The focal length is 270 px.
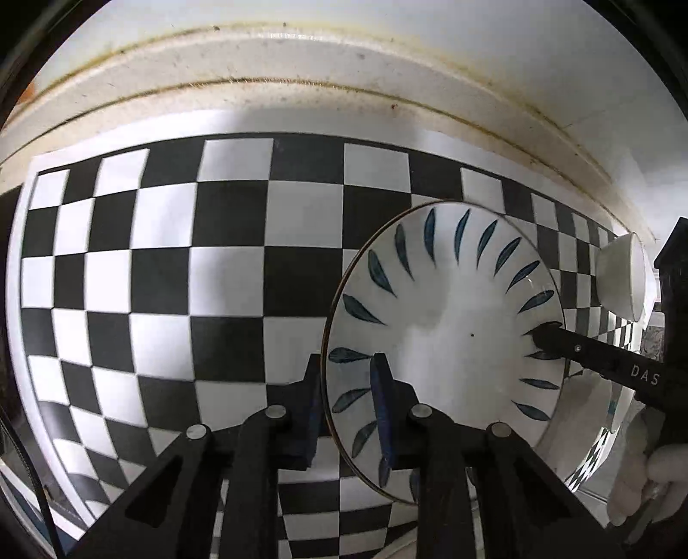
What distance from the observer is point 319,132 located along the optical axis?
156 mm

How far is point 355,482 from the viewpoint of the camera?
16.4 centimetres

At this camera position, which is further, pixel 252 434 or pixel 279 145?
pixel 279 145

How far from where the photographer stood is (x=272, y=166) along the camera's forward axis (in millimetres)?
149

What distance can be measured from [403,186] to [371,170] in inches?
0.99

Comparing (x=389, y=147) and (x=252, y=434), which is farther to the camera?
(x=389, y=147)

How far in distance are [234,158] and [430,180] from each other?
0.136 meters

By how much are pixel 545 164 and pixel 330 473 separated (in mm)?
371

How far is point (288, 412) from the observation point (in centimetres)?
7.5

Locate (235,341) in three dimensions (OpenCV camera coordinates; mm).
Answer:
(-66, 30, 147)

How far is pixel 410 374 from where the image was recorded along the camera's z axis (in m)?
0.152

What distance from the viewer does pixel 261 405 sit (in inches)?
5.96

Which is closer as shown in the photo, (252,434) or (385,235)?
(252,434)

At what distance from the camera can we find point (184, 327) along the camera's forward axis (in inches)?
5.51

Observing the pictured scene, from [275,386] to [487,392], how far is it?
0.488ft

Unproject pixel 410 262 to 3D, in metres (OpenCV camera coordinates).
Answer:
(0.036, -0.016, 0.143)

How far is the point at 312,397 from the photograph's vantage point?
8.5 centimetres
